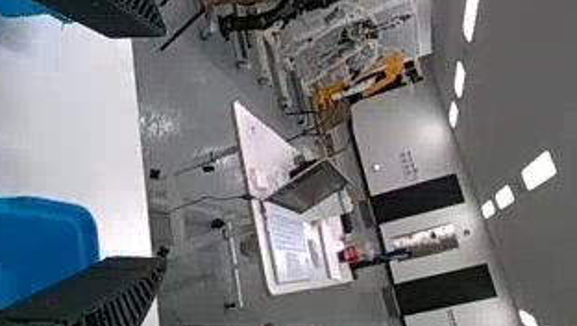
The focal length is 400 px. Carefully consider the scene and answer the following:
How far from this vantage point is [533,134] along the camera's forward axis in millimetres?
4551

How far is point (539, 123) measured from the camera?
4297mm

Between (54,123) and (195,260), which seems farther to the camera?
(195,260)

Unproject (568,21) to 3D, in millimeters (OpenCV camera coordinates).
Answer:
(2256, -1140, 3037)

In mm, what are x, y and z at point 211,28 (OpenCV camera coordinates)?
(-592, -1044, 3108)

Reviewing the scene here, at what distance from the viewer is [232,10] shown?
146.33 inches

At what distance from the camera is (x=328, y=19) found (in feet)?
16.734

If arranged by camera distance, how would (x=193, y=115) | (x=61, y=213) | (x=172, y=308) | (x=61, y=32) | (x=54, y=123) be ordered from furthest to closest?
(x=193, y=115)
(x=172, y=308)
(x=61, y=32)
(x=54, y=123)
(x=61, y=213)

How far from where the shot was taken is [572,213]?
163.61 inches

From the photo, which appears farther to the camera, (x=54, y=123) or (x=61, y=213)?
(x=54, y=123)

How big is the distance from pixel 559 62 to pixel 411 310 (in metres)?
6.945

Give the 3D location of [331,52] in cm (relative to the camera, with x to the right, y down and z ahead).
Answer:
(57.6, -145.1, 520.2)

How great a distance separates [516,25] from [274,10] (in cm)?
266.0

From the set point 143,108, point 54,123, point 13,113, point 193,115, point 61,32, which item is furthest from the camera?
point 193,115

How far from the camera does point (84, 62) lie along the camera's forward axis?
561 mm

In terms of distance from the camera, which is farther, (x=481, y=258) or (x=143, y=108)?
(x=481, y=258)

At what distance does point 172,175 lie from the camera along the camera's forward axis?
4.569 feet

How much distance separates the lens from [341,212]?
158.3 centimetres

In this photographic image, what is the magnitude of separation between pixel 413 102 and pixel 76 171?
8537 millimetres

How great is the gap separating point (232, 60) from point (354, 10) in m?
2.112

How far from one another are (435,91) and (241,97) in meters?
6.005

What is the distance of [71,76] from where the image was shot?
53.0 cm

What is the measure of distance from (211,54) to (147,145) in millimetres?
1359
